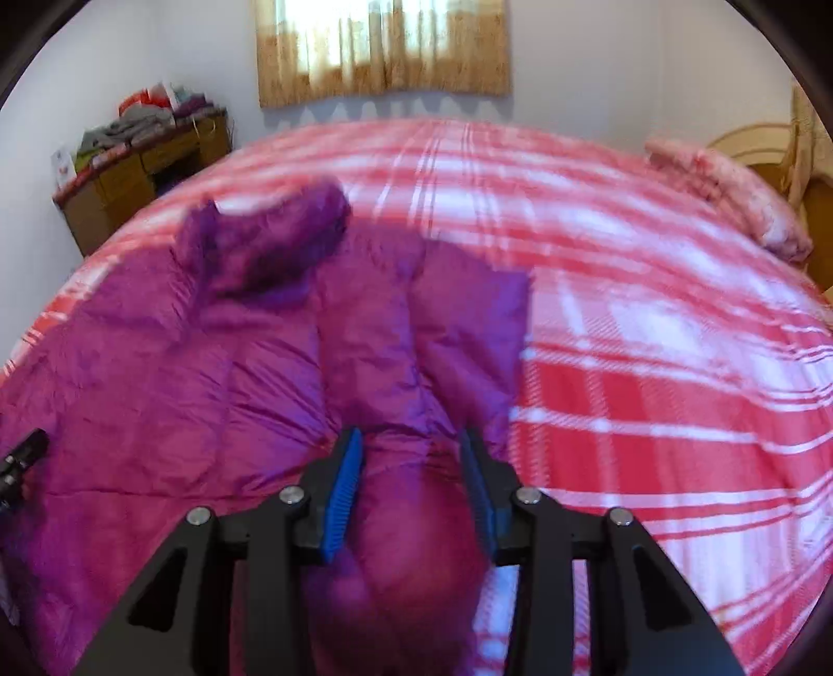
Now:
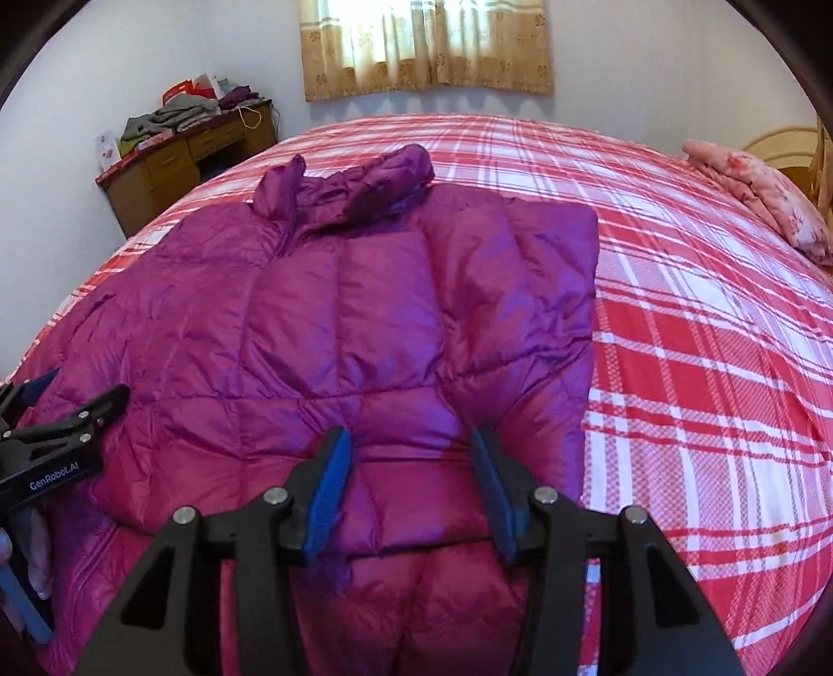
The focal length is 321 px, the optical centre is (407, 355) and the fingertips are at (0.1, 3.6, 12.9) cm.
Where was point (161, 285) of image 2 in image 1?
[87, 350]
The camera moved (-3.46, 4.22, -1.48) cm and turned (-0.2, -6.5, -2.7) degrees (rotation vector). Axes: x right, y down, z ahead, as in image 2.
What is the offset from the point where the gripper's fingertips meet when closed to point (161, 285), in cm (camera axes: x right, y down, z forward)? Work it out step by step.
Match in image 1: (87, 350)
Lens distortion: too large to triangulate
Depth ≈ 19.3 cm
Right of the camera ≈ -19.4 cm
Down from the camera ≈ -5.5 cm
From the fingertips = (right, down, depth) - fingertips = (-19.4, -5.5, 19.3) - (0.1, 3.6, 12.9) = (-19.5, -9.1, 6.4) cm
If I closed now, would that point be between the fingertips? no
